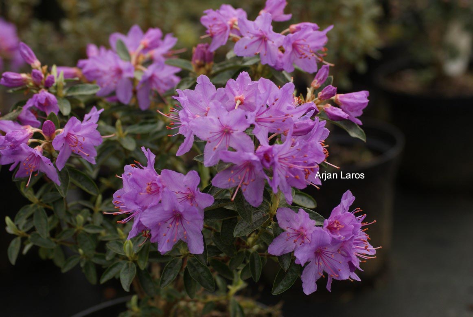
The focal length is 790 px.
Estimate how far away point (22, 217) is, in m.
0.50
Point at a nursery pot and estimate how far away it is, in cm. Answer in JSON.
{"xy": [365, 187], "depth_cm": 75.5}
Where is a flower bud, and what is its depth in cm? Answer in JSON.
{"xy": [202, 59], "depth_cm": 52.8}
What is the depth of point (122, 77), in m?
0.54
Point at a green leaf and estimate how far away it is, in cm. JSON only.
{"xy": [252, 226], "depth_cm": 43.9}
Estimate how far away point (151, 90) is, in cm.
55.0
